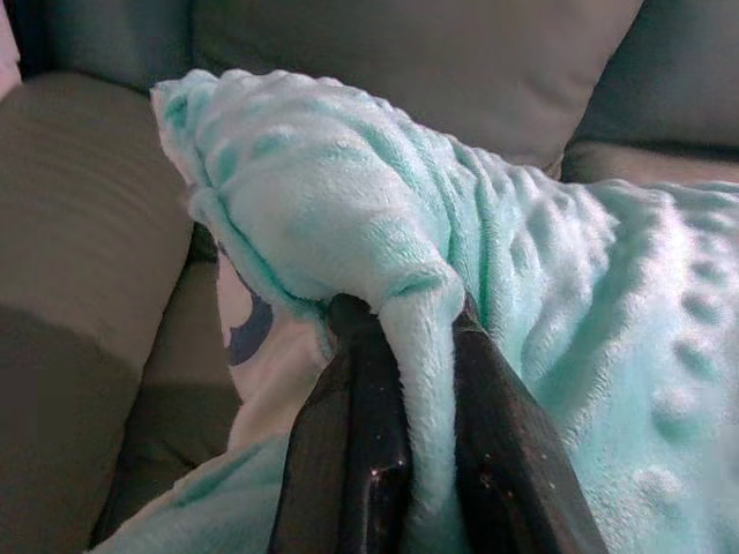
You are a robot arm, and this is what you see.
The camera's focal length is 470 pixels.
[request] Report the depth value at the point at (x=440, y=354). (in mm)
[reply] 66
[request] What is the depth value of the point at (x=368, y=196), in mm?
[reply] 91
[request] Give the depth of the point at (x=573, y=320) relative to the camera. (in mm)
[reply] 119
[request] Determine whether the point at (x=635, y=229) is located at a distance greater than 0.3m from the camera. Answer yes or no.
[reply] No
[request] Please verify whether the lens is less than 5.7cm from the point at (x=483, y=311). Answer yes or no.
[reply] No
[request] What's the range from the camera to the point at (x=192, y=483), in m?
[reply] 0.095
